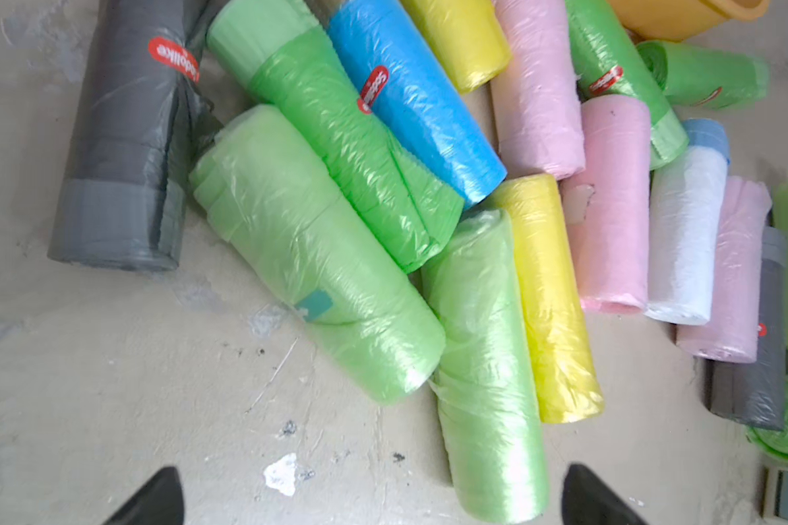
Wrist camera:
Imagine the robot picked up the green roll seen at 266,192 and placed it at the grey roll seen at 746,388. Would it have moved the object closer to the camera or farther from the camera?
Options: farther | closer
Answer: farther
Is the green roll seen at 266,192 too wide for the fingers, given they open to 27 millimeters?
Options: Yes | No
Answer: Yes
Which way, left or right, should the yellow roll seen at 570,399 be dragged across the image to reach the grey roll seen at 746,388?
Options: left | right
Answer: right
right or left: where does the green roll seen at 266,192 have to go to get to the yellow roll seen at 570,399?
Options: left | right
Answer: right
